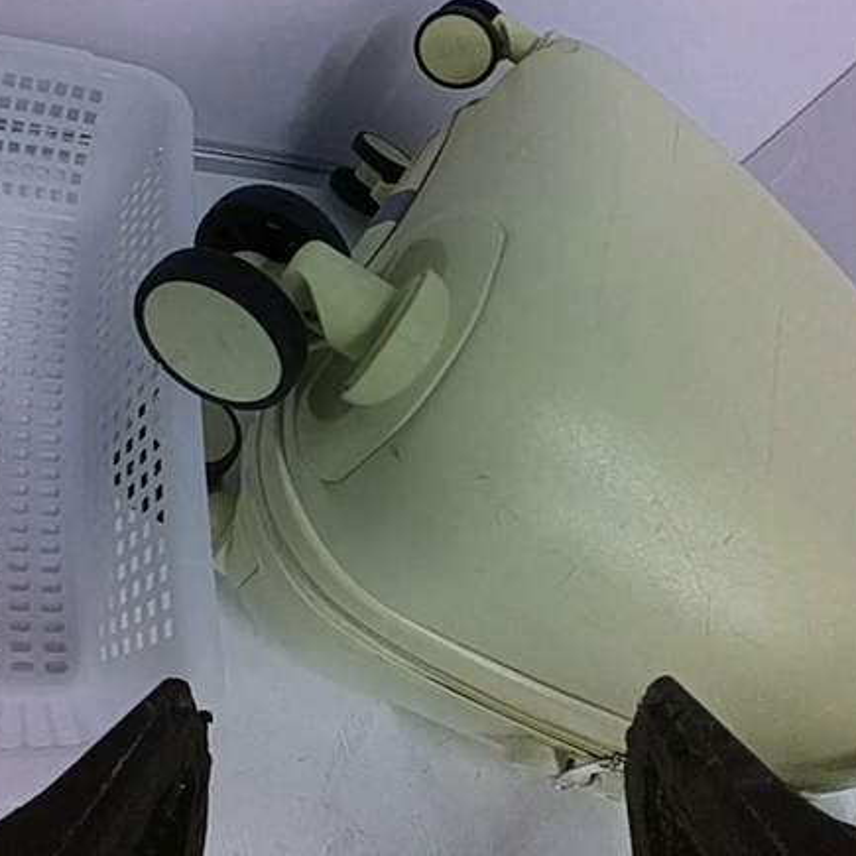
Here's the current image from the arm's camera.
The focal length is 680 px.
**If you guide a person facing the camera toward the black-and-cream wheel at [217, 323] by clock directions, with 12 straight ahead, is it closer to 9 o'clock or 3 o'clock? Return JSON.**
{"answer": "3 o'clock"}

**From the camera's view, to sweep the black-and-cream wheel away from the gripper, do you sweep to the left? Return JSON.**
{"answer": "yes"}

